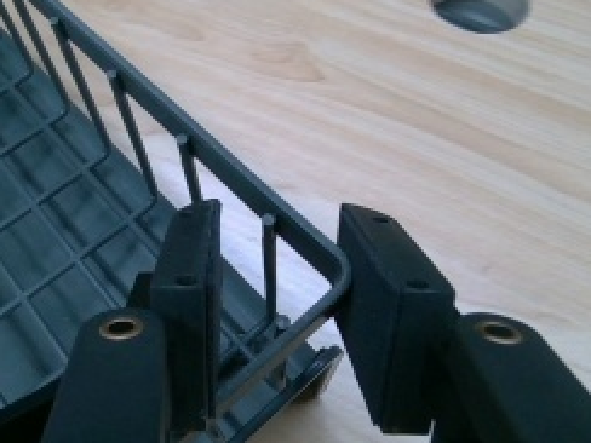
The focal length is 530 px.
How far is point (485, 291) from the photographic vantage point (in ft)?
0.663

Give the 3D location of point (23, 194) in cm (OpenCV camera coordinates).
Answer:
(-10.2, -1.0, 18.7)

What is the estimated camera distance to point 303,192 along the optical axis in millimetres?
222

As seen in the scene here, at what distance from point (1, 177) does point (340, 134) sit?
0.146 metres

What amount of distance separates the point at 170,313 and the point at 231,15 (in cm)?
23.9

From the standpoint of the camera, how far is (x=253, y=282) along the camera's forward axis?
199mm

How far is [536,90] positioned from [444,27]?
0.181 ft

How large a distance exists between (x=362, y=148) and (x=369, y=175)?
14 millimetres

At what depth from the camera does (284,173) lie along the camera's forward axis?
226 millimetres

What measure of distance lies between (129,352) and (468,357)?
4.1cm

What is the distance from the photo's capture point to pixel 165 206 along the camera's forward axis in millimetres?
201

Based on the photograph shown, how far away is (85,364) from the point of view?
0.196ft

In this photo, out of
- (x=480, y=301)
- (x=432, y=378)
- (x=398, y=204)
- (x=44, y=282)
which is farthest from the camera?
(x=398, y=204)

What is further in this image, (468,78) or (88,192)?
(468,78)

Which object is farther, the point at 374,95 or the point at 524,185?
the point at 374,95

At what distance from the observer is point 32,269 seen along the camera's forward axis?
18.6 cm

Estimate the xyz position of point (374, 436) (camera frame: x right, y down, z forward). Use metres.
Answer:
(0.025, 0.070, 0.174)

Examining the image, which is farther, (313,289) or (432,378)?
(313,289)

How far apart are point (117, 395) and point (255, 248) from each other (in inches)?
5.98

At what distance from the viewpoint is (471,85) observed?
254mm

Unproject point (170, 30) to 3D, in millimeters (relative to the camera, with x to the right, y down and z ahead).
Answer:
(-66, -100, 271)

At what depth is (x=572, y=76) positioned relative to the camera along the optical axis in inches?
10.17

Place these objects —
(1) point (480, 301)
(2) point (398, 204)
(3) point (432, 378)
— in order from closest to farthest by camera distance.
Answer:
1. (3) point (432, 378)
2. (1) point (480, 301)
3. (2) point (398, 204)
